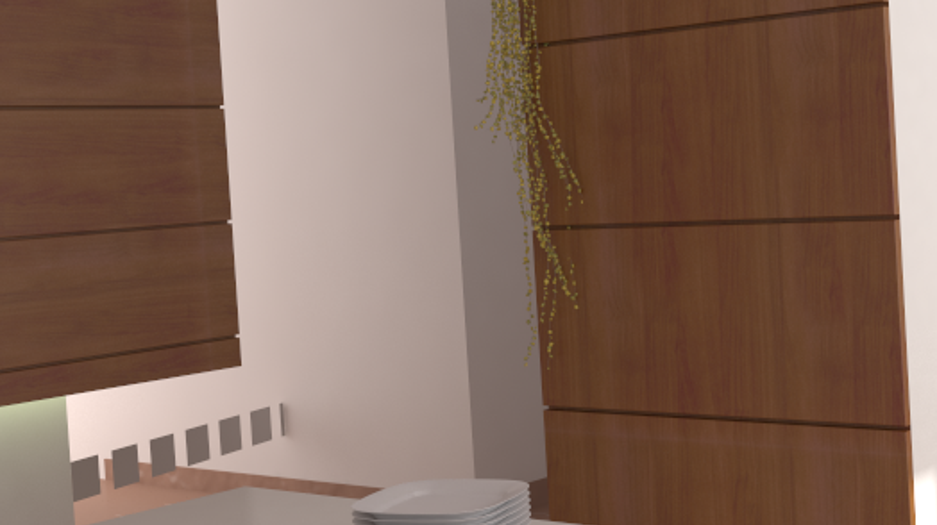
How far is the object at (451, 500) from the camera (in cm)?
225.9
